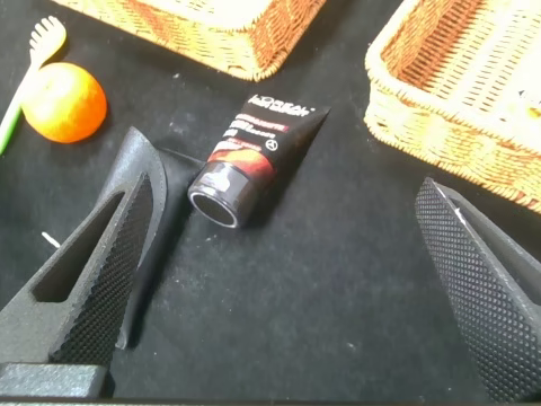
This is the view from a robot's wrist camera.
Question: How far does point (204, 355) lie from the point of view of this shot? Tell me briefly.
Answer: Looks like 0.263 meters.

Question: I'd like to know which is nearer the camera: point (25, 63) or the tube at pixel (258, 152). Tell me briefly.
Answer: the tube at pixel (258, 152)

Question: Depth reading at point (393, 267)? Tell me briefly.
Answer: 0.256 meters from the camera.

Question: Depth reading at point (43, 149)? Answer in a sentence.
Answer: It's roughly 0.374 meters from the lens.

Question: Tell me the distance from the viewpoint to point (325, 294). Answer in a sentence.
Answer: I'd estimate 0.260 meters.

Question: Not the pixel distance, the real one: how far is the tube at pixel (258, 152) from point (325, 294)? Answer in a sentence.
Answer: I'd say 0.114 meters.

